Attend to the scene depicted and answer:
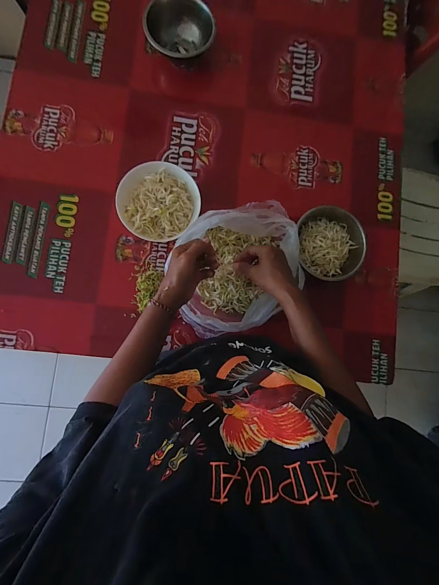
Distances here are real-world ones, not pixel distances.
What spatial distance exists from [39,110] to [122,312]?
0.42 meters

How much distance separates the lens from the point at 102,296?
506mm

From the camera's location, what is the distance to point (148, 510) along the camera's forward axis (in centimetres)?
18.0

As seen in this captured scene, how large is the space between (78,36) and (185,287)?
588 millimetres

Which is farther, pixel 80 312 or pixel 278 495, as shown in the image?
pixel 80 312

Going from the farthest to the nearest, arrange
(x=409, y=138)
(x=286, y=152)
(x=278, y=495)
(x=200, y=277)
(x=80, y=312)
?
(x=409, y=138), (x=286, y=152), (x=80, y=312), (x=200, y=277), (x=278, y=495)

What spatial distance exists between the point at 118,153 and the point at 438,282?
1.09m

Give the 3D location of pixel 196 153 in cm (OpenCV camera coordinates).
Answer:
(-4.5, -28.1, 55.2)

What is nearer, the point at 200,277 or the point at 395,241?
the point at 200,277

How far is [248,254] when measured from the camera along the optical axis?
44.8 centimetres

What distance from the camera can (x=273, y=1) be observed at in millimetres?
619

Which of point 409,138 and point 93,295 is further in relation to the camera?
point 409,138

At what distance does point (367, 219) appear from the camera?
0.57 metres

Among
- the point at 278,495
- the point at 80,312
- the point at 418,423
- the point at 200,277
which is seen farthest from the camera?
the point at 418,423

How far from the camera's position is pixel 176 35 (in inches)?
21.74

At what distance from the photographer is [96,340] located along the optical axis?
1.622 ft

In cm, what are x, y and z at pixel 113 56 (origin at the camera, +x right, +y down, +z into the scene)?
(-21.5, -47.9, 55.6)

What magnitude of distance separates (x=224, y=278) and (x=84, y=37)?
57.4cm

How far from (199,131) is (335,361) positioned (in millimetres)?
502

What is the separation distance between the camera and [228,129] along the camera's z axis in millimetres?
566

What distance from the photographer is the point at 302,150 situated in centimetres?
57.9

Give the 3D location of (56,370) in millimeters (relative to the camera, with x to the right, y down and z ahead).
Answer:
(-716, 345, 1205)

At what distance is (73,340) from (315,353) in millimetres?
411
